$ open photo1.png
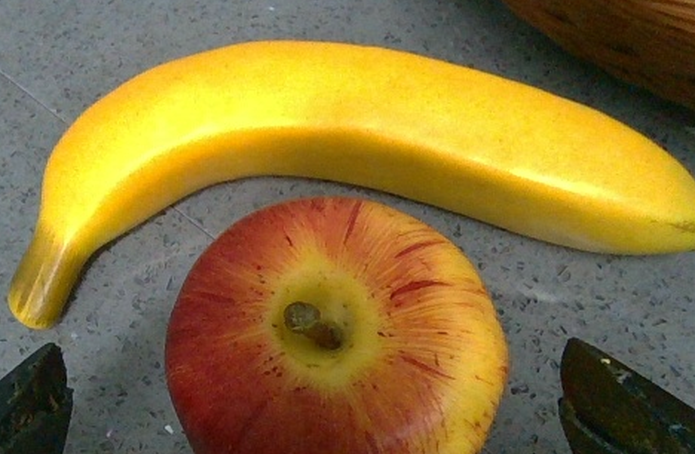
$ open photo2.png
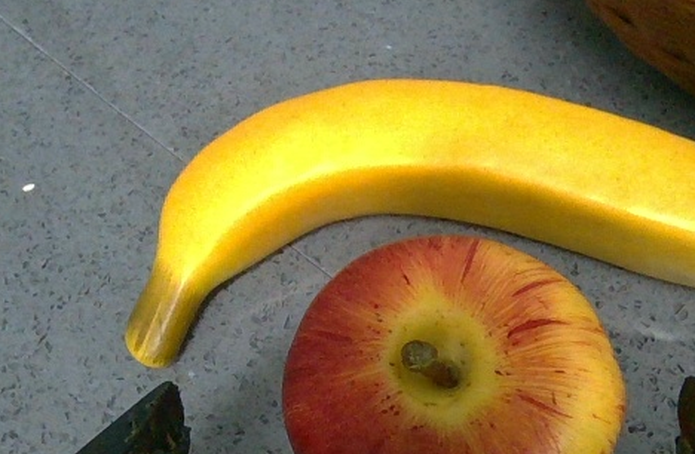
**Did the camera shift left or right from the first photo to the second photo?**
Left.

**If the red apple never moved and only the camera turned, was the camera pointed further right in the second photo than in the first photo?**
No.

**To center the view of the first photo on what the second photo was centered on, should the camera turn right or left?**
Left.

